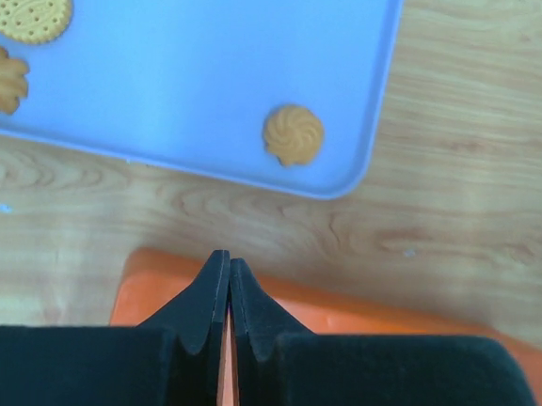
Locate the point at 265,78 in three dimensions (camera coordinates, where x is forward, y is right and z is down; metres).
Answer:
(0.283, -0.004, -0.086)

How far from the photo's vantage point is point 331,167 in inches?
11.86

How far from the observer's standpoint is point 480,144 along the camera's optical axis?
0.34 metres

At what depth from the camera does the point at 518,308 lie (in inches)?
14.36

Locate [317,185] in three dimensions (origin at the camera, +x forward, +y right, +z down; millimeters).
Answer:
(299, 33, -12)

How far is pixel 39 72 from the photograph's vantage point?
0.24m

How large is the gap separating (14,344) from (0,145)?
0.844 ft

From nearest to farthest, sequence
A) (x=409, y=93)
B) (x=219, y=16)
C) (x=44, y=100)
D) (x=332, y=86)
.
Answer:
1. (x=44, y=100)
2. (x=219, y=16)
3. (x=332, y=86)
4. (x=409, y=93)

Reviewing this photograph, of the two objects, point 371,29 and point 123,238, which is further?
point 371,29

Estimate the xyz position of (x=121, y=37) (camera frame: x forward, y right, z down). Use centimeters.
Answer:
(25.2, -9.5, -10.6)

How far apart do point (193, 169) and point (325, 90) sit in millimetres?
111

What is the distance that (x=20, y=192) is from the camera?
9.48 inches

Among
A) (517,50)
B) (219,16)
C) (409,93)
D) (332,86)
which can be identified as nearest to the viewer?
(219,16)

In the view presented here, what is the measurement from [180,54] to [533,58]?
0.28m

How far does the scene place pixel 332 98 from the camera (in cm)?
29.8

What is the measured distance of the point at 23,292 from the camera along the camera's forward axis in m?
0.24

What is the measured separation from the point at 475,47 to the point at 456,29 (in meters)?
0.02

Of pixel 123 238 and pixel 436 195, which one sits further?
pixel 436 195

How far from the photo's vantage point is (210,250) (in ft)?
0.92

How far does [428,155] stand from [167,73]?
20.6cm

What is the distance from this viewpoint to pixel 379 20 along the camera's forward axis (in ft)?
1.00

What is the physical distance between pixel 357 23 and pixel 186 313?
0.27 metres

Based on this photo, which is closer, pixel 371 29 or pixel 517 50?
pixel 371 29
